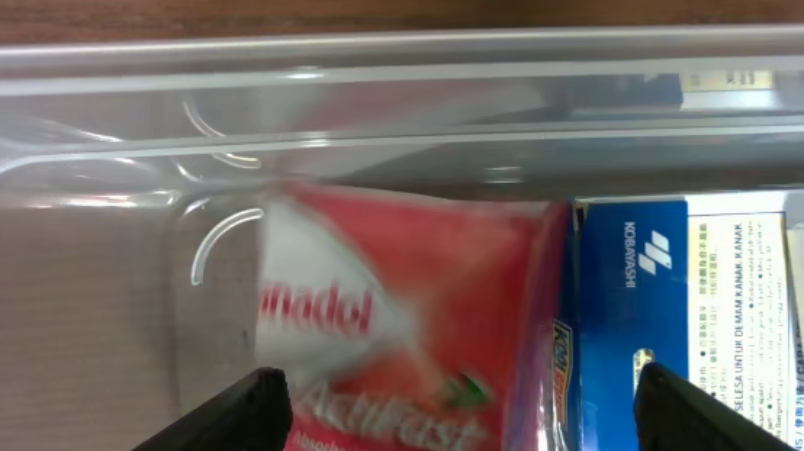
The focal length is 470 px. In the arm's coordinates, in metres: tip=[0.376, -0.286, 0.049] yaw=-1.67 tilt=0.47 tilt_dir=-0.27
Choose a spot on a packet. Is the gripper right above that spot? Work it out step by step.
Packet: at (409, 280)
Where the gripper would land: (442, 373)
Gap right in the image: about -0.007 m
Gap up in the image: about 0.020 m
Image right, in the arm's axes = (cos(yaw), sin(yaw)) = (cos(-1.67), sin(-1.67)) = (-0.099, -0.995)
Image up, in the arm's axes = (-sin(yaw), cos(yaw)) = (0.995, -0.099)
Move = gap right * image right + gap up * image up = -0.007 * (-0.099, -0.995) + 0.020 * (0.995, -0.099) = (0.021, 0.005) m
New position = tip + move = (0.376, -0.286) + (0.021, 0.005) = (0.397, -0.281) m
Distance to move = sqrt(0.021^2 + 0.005^2) = 0.022 m
Lined up (within 0.02 m)? 0.022 >= 0.02, so no
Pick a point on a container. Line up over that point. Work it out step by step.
Container: at (142, 134)
Where the gripper would land: (442, 373)
Gap right in the image: about -0.092 m
Gap up in the image: about 0.061 m
Image right, in the arm's axes = (cos(yaw), sin(yaw)) = (cos(-1.67), sin(-1.67)) = (-0.099, -0.995)
Image up, in the arm's axes = (-sin(yaw), cos(yaw)) = (0.995, -0.099)
Move = gap right * image right + gap up * image up = -0.092 * (-0.099, -0.995) + 0.061 * (0.995, -0.099) = (0.070, 0.086) m
New position = tip + move = (0.376, -0.286) + (0.070, 0.086) = (0.446, -0.200) m
Distance to move = sqrt(0.070^2 + 0.086^2) = 0.111 m
Lined up before the move (within 0.02 m)? 0.111 >= 0.02, so no
